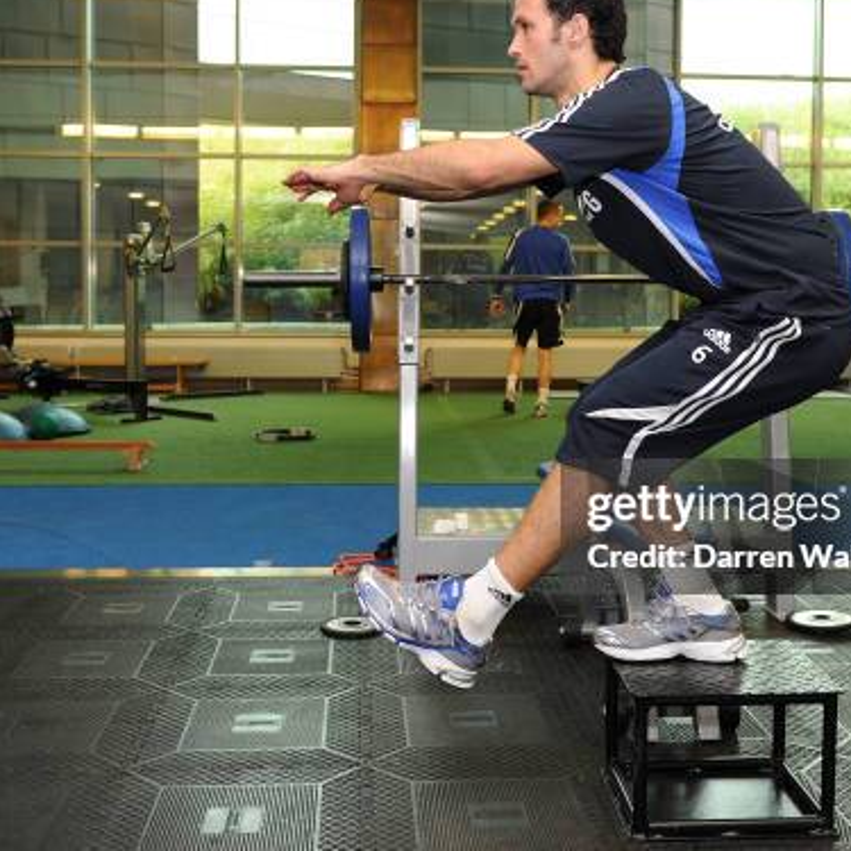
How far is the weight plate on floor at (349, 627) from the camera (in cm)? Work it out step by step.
Edges: (319, 627), (377, 627)
Physical span ≈ 15.2 cm
Span in the image = 377 − 319 = 58 px
Focal length ≈ 1190 px
Distance = focal length × physical span / span in the image = 1190 × 15.2 / 58 = 311.9 cm
